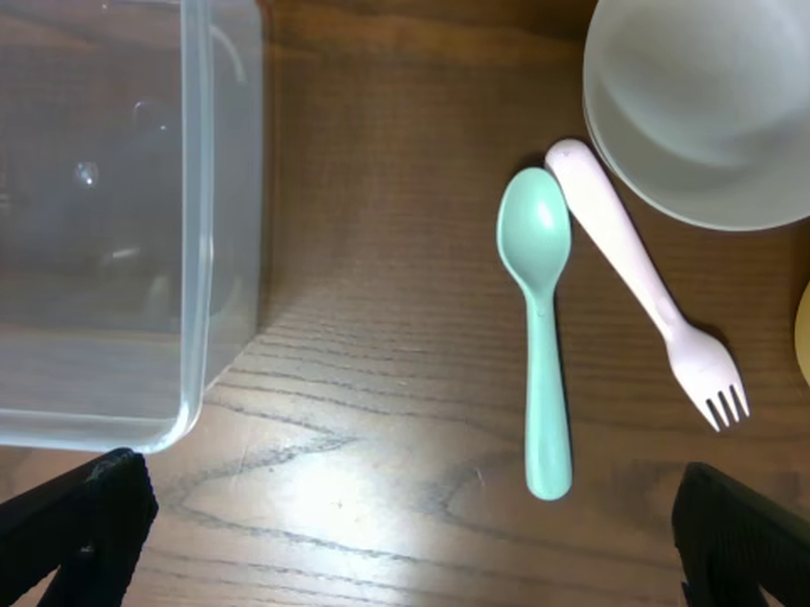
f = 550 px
Input: How far do I shift left or right to line up with the teal spoon at (x=532, y=225)? Tell me briefly.
Output: Maybe 5.7 cm to the right.
Input: Is the container at (x=66, y=110) to your left, gripper-wise? Return a boolean.
Output: true
Input: how far in front of the tool tip is the teal spoon at (x=532, y=225), along the approach
Tell me briefly.
Output: 17.1 cm along the approach axis.
Input: In the direction the gripper is pointing, how far off is the container at (x=66, y=110)? Tell me briefly.
Output: 20.0 cm or so.
